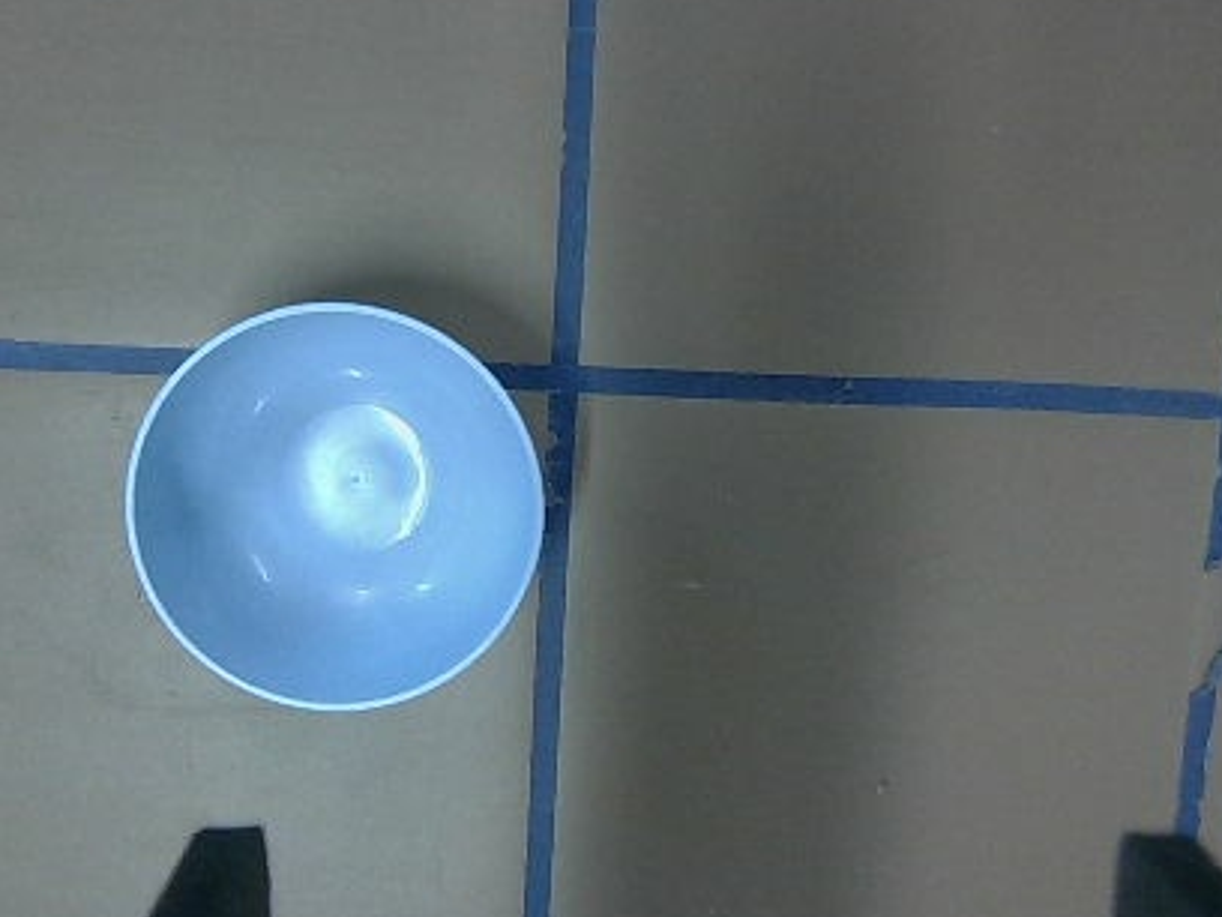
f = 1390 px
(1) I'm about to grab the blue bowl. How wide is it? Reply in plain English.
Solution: Side to side, the width of the blue bowl is about 134 mm.
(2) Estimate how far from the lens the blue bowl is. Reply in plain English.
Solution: The z-distance from the camera to the blue bowl is 496 mm.
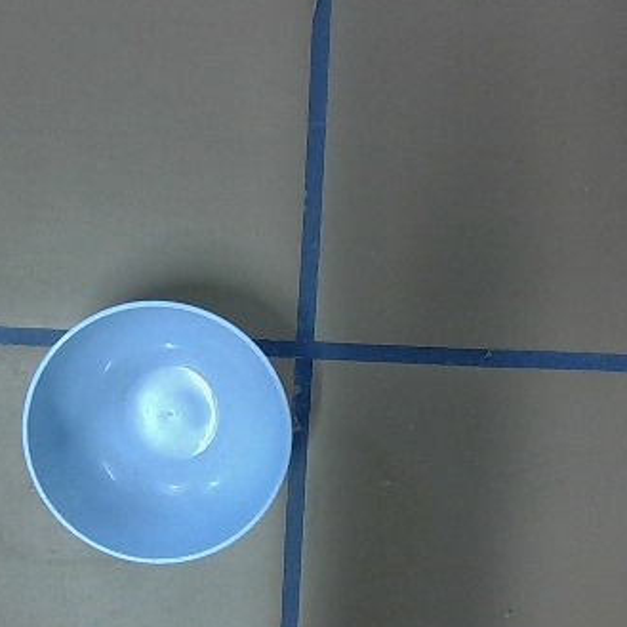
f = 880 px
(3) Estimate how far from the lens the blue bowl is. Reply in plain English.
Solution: The z-distance from the camera to the blue bowl is 488 mm.
